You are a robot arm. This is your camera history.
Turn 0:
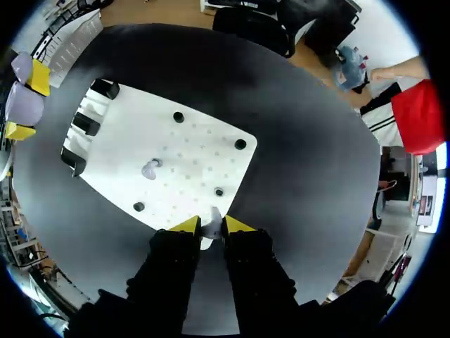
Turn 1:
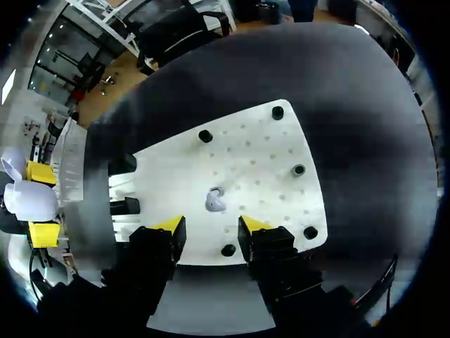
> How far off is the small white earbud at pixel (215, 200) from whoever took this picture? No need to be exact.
The camera is 12 cm from the small white earbud at pixel (215, 200).
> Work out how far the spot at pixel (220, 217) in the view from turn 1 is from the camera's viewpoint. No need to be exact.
It's roughly 14 cm from the lens.
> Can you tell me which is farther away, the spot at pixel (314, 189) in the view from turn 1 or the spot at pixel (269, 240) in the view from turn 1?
The spot at pixel (314, 189) in the view from turn 1, it's more distant.
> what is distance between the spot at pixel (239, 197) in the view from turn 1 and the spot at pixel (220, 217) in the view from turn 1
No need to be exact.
Roughly 3 cm in a straight line.
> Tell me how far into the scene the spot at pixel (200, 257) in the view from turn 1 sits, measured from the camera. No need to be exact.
Looks like 14 cm.
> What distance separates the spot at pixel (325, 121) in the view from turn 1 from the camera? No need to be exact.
It's about 13 cm away.
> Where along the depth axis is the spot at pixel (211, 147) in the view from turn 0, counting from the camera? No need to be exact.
The camera is 18 cm from the spot at pixel (211, 147) in the view from turn 0.
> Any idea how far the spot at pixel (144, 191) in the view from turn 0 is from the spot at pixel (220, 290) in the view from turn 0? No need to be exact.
Estimated: 19 cm.
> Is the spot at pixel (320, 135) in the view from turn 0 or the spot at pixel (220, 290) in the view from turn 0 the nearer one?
The spot at pixel (220, 290) in the view from turn 0, I think.
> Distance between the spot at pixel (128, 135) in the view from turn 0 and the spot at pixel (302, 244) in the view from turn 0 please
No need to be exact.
Around 30 cm, point to point.
